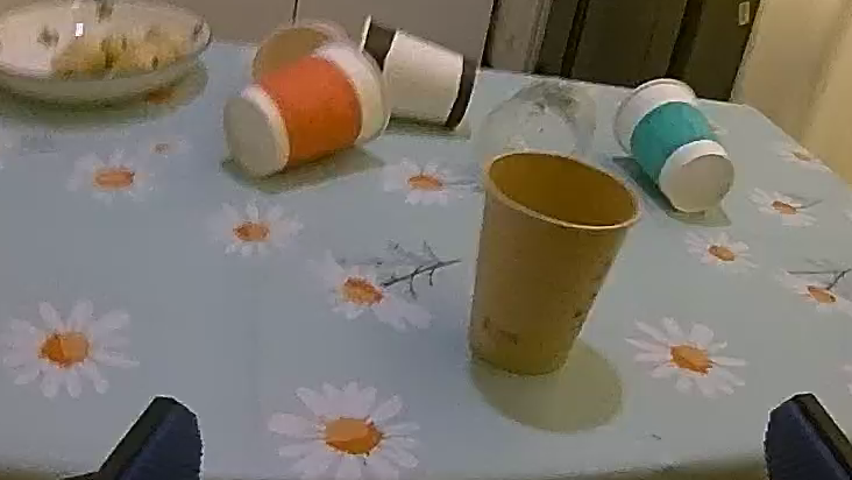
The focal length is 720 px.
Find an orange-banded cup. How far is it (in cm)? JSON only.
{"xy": [312, 107], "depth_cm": 44.1}
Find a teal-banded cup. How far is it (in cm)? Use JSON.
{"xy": [661, 124], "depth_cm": 53.3}
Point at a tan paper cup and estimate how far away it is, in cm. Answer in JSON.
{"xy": [552, 260], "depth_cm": 29.9}
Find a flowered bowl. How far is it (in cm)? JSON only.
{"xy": [15, 44], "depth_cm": 51.8}
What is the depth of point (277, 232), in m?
0.40
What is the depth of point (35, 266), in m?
0.32
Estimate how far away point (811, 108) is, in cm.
135.5
